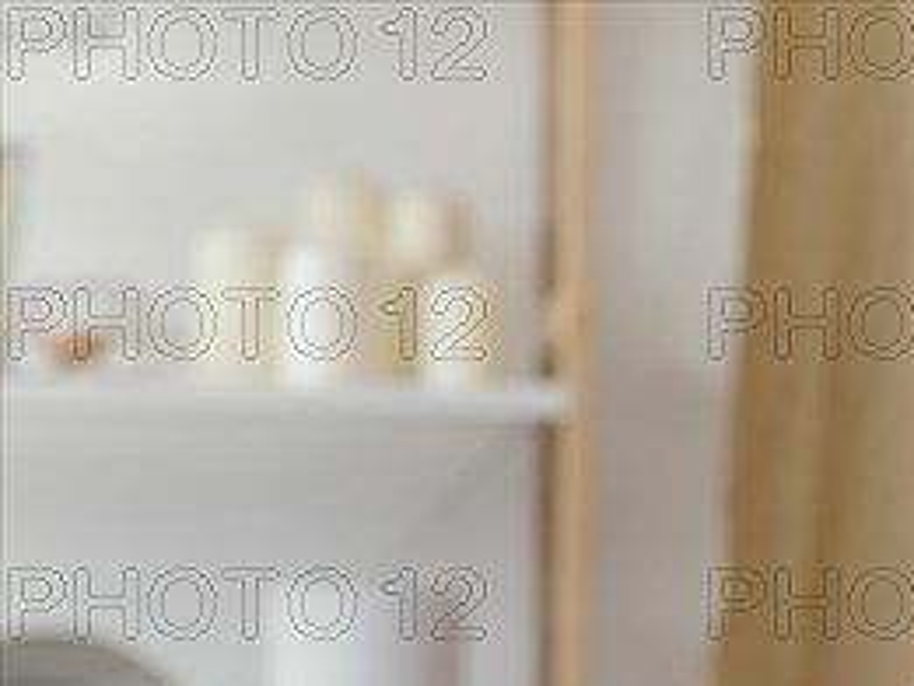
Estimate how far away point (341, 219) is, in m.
3.498
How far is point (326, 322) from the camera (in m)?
3.370
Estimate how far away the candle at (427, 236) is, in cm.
350.5
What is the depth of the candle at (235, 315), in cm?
341.9
